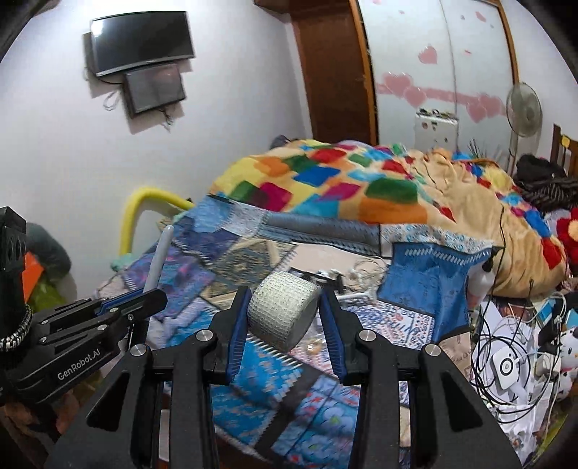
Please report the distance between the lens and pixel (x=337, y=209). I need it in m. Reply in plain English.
The depth is 0.57m.
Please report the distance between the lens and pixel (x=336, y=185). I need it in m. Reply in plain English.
The depth is 0.72m.
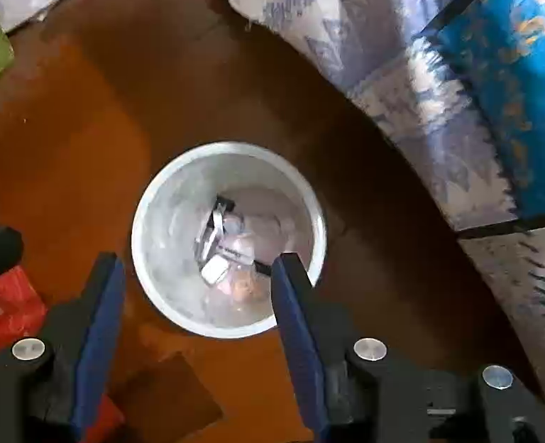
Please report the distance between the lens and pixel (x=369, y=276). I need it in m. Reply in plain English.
The depth is 0.58m.
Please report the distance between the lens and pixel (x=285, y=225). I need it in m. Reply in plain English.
The depth is 0.56m.
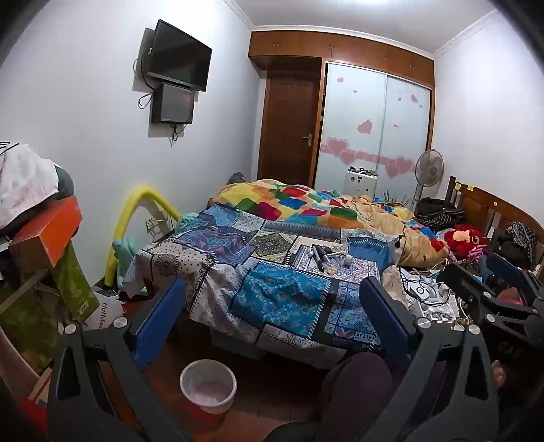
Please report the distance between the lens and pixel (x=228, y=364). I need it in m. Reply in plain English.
The depth is 0.72m.
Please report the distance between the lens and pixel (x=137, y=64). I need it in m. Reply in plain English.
The depth is 0.81m.
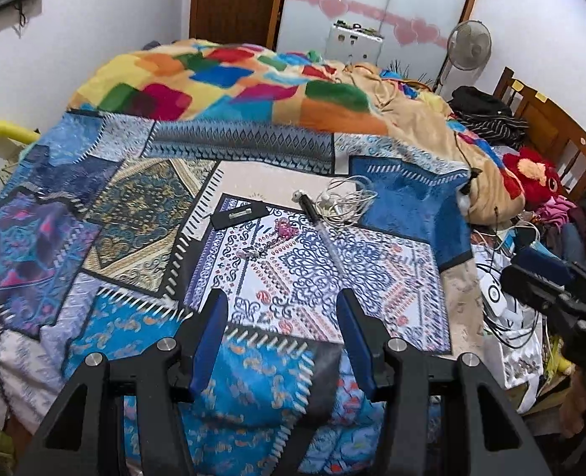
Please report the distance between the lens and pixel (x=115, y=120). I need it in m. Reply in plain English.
The depth is 0.45m.
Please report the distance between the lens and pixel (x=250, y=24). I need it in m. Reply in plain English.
The depth is 1.86m.
